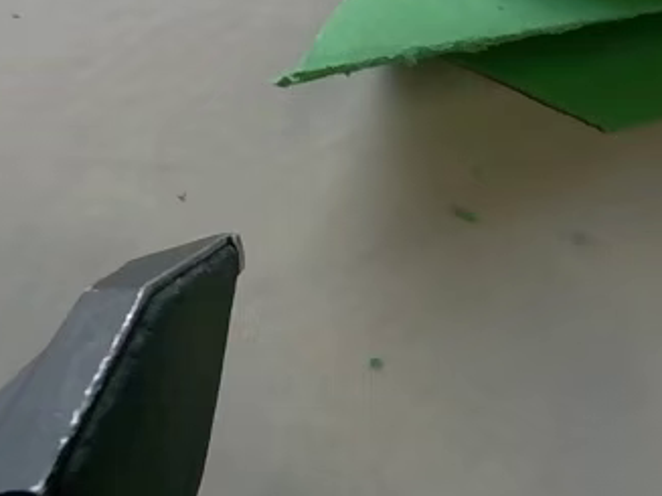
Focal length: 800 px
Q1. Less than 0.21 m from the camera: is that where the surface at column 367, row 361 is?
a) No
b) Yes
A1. b) Yes

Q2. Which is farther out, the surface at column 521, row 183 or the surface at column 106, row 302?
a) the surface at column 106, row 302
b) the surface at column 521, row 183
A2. b) the surface at column 521, row 183

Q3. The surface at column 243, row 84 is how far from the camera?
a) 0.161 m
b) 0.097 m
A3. a) 0.161 m

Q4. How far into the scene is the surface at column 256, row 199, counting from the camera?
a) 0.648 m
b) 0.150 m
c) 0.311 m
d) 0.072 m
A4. b) 0.150 m

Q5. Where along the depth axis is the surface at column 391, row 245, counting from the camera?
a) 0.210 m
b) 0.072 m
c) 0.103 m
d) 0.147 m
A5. d) 0.147 m

